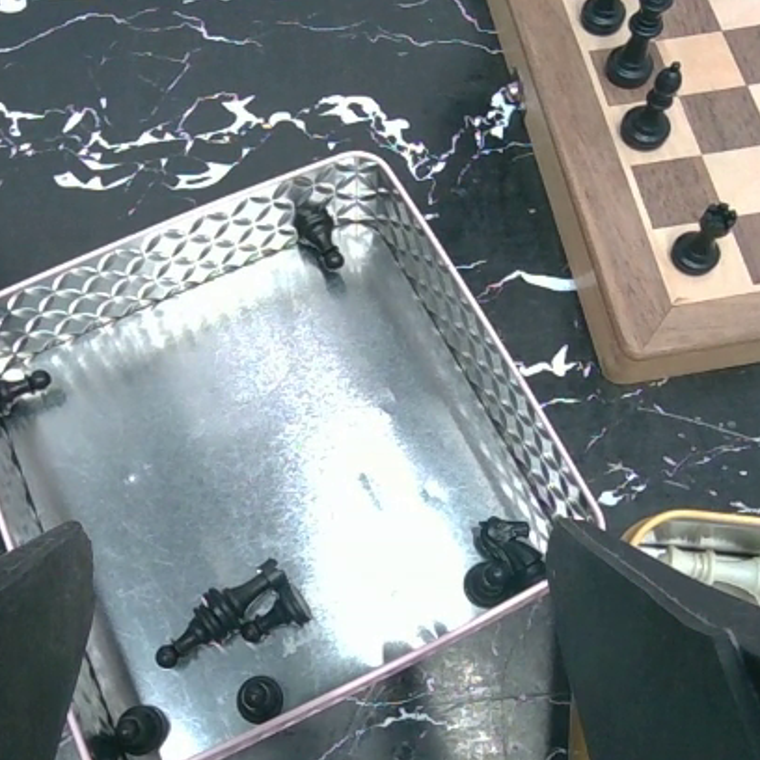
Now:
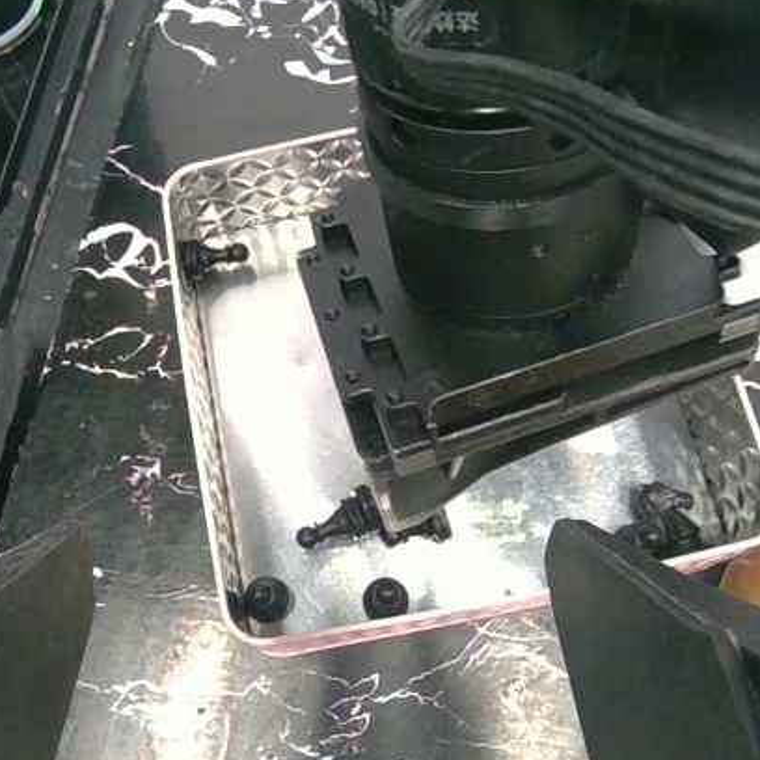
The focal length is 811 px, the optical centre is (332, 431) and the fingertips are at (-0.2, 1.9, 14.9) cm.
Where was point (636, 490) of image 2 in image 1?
[476, 529]
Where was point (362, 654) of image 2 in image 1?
[250, 759]
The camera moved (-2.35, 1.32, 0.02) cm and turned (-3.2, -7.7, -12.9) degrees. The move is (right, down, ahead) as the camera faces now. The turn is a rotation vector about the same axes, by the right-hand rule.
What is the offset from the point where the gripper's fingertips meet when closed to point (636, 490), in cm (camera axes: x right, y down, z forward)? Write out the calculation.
Match in image 1: (476, 529)
Lens distortion: small
Corrected for the turn = (476, 529) rotated by (3.2, 7.7, 12.9) degrees = (568, 529)
Shift in x = 568 - 636 = -68 px
Pixels from centre = 568 - 332 = 236 px
Depth = (focal length * move right - pixels from centre * move ahead) / shift = (811 * (-2.35) - 236 * 0.02) / (-68) = (-1905.85 - 4.72) / (-68) = -1910.57 / (-68) = 28.1 cm
Right of the camera = (x - centre x) * depth / focal length = (636 - 332) * 28.1 / 811 = 10.5 cm
Down from the camera = (y - centre y) * depth / focal length = (490 - 431) * 28.1 / 811 = 2.0 cm
From the fingertips = (right, down, depth) - fingertips = (10.5, 2.0, 28.1) - (-0.2, 1.9, 14.9) = (10.7, 0.1, 13.2) cm
Would the fingertips close on that exact spot? no
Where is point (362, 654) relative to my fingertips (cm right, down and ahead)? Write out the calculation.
Match in image 1: (250, 759)
Lens distortion: small
Corrected for the turn = (250, 759) rotated by (3.2, 7.7, 12.9) degrees = (295, 691)
Shift in x = 295 - 362 = -67 px
Pixels from centre = 295 - 332 = -37 px
Depth = (focal length * move right - pixels from centre * move ahead) / shift = (811 * (-2.35) - (-37) * 0.02) / (-67) = (-1905.85 - (-0.74)) / (-67) = -1905.11 / (-67) = 28.4 cm
Right of the camera = (x - centre x) * depth / focal length = (362 - 332) * 28.4 / 811 = 1.1 cm
Down from the camera = (y - centre y) * depth / focal length = (654 - 431) * 28.4 / 811 = 7.8 cm
From the fingertips = (right, down, depth) - fingertips = (1.1, 7.8, 28.4) - (-0.2, 1.9, 14.9) = (1.3, 5.9, 13.5) cm
Would the fingertips close on that exact spot? no
